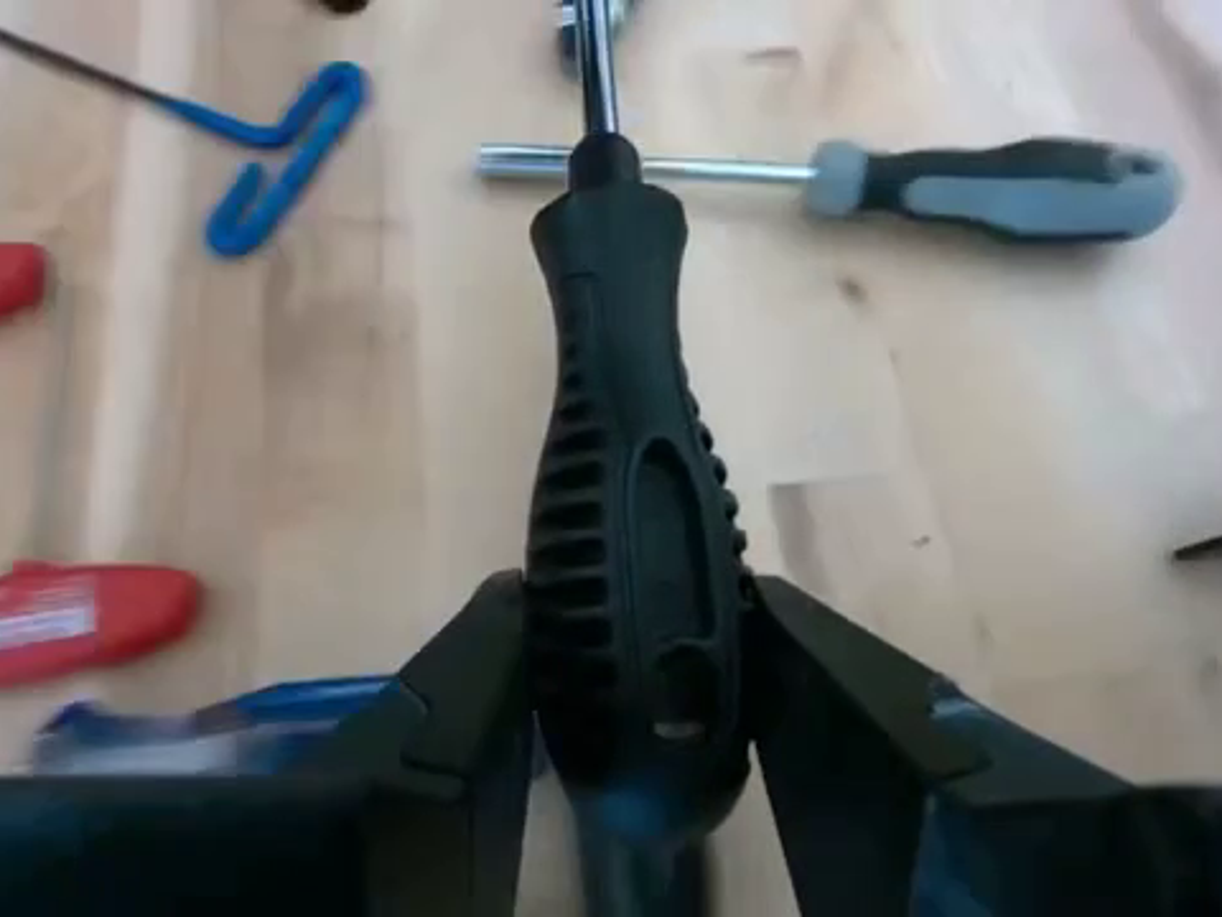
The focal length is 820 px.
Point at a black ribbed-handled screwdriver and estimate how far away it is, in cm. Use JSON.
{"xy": [632, 571], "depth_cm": 8.8}
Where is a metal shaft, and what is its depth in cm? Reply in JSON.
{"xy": [604, 115], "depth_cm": 11.9}
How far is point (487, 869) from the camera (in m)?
0.063
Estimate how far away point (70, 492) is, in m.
0.210
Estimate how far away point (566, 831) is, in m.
0.183
